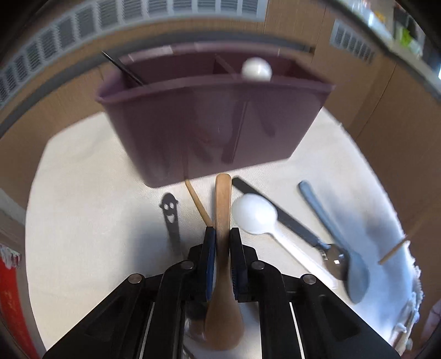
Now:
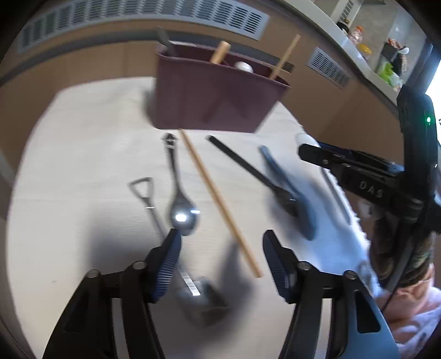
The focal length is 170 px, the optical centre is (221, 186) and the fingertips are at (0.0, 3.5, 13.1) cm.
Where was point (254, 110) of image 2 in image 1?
[288, 129]
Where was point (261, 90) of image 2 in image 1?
[296, 102]
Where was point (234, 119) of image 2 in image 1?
[261, 146]
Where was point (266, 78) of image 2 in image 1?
[300, 84]
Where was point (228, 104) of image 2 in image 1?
[248, 129]
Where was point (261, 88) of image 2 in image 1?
[296, 100]
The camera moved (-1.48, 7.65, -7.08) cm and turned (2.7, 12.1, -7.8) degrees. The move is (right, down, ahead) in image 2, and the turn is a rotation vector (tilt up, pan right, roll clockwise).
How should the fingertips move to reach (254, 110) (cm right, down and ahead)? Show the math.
Match in image 1: (288, 129)
Lens distortion: too large to triangulate
Depth by eye ≈ 22.3 cm
Right of the camera ≈ 4.7 cm
Down from the camera ≈ -11.0 cm
From the fingertips = (right, down, depth) − fingertips = (4.7, -11.0, 22.3) − (0.0, 3.5, 13.1) = (4.7, -14.5, 9.2) cm
Between the fingers? no
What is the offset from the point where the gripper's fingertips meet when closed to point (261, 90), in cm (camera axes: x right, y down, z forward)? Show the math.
Match in image 1: (296, 102)
Lens distortion: too large to triangulate
Depth by eye ≈ 19.2 cm
Right of the camera ≈ 5.3 cm
Down from the camera ≈ -12.6 cm
From the fingertips = (right, down, depth) − fingertips = (5.3, -12.6, 19.2) − (0.0, 3.5, 13.1) = (5.3, -16.1, 6.1) cm
Between the fingers? no
